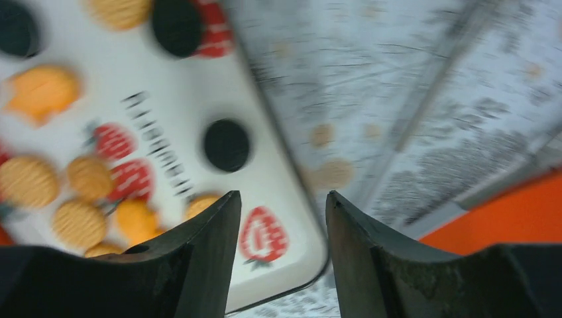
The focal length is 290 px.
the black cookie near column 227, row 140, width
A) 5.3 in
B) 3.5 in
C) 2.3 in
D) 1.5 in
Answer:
D
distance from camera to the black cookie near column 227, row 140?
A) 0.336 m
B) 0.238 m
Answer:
B
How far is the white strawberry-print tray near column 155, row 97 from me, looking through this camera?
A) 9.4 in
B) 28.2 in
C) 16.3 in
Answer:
A
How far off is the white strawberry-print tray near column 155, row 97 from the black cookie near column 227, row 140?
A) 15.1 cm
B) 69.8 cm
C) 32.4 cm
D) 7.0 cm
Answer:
D
